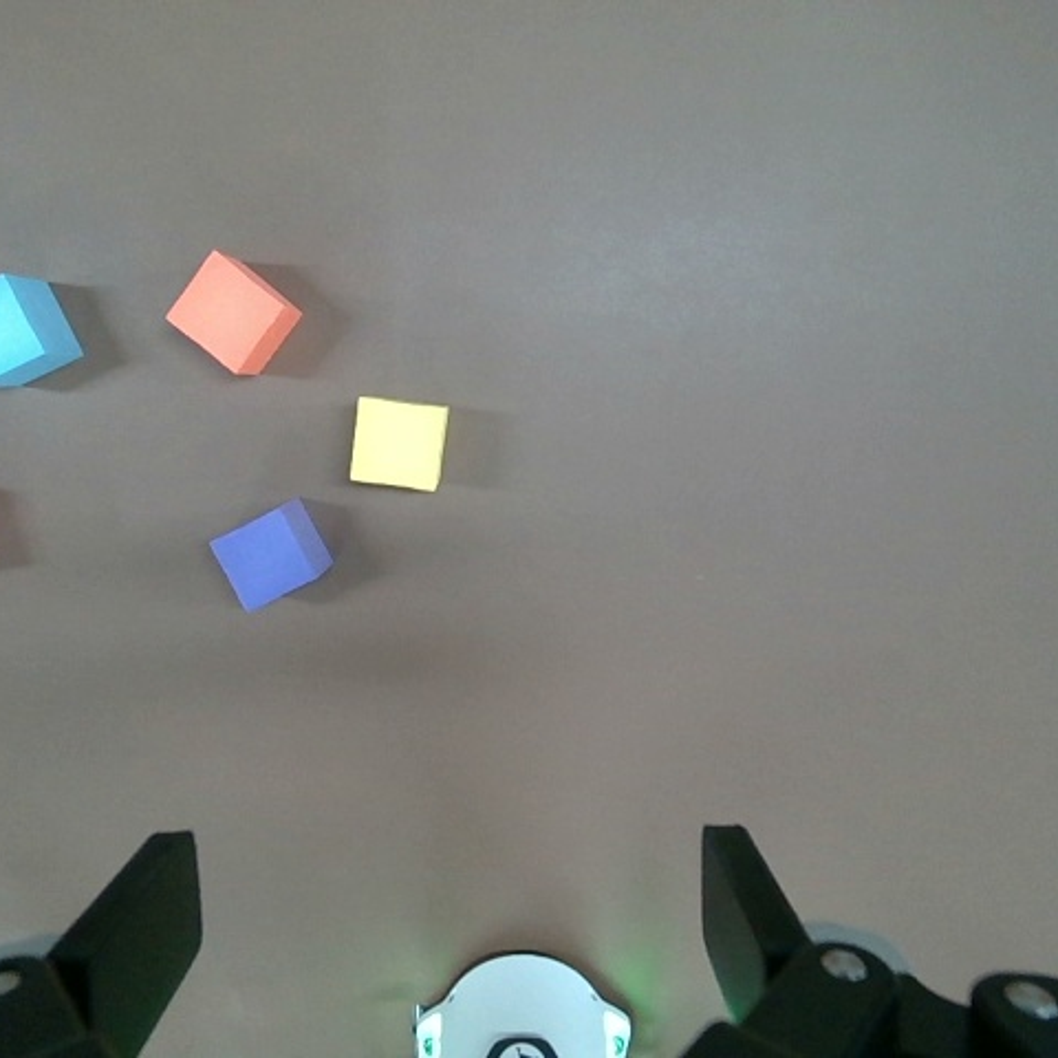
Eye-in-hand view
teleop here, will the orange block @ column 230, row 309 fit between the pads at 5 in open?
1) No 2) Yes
2
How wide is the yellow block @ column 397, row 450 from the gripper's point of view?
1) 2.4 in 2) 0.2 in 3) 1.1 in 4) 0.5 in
1
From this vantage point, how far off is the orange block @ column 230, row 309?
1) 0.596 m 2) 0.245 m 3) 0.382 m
1
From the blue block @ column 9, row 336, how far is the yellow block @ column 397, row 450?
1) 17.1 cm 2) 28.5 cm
2
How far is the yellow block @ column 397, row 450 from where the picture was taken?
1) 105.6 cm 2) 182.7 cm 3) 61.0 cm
3
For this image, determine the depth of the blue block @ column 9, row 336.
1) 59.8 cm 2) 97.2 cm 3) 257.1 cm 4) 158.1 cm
1
